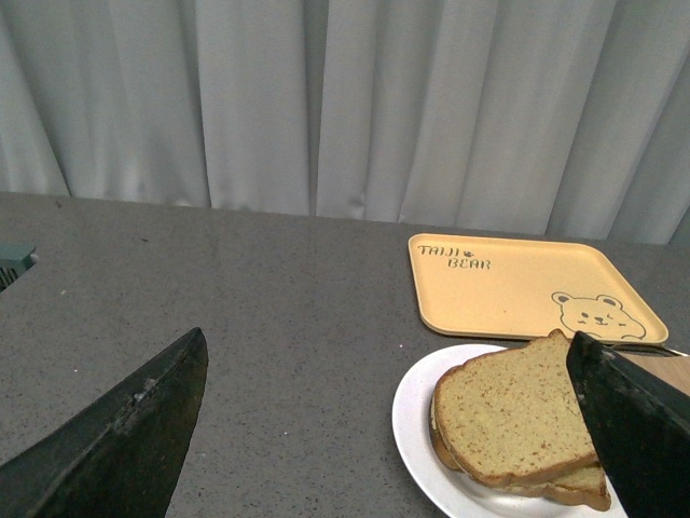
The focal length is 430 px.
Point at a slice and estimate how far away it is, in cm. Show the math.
Position in the image: (509, 418)
Edges: (492, 353), (536, 482)
Apparent span = √((536 − 492)² + (482 − 353)²) = 136 px
Physical span ≈ 11.1 cm
Depth = focal length × physical span ÷ apparent span = 430 × 11.1 ÷ 136 = 35.1 cm
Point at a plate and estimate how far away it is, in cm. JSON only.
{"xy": [458, 496], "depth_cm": 32.9}
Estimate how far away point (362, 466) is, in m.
0.370
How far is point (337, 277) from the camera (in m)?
0.606
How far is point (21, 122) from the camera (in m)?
0.686
